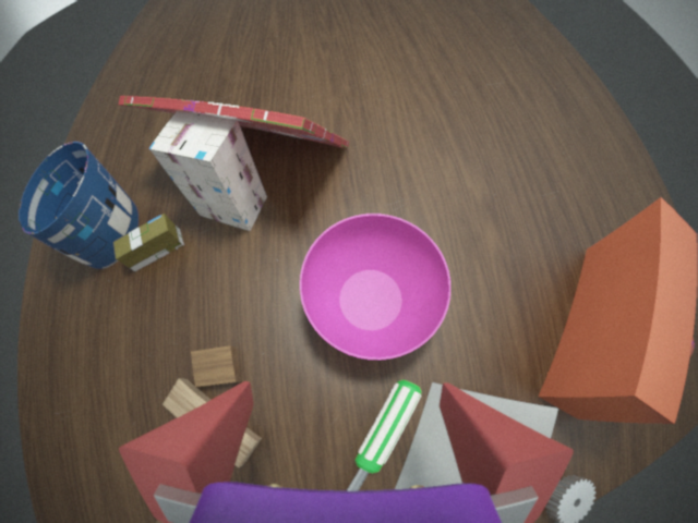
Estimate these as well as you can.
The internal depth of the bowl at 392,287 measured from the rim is 5.1 cm.
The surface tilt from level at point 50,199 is 88°.
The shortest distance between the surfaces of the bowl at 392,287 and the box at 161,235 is 13.1 cm.
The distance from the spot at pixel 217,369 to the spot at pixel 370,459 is 13.4 cm.
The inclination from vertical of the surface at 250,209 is 0°.
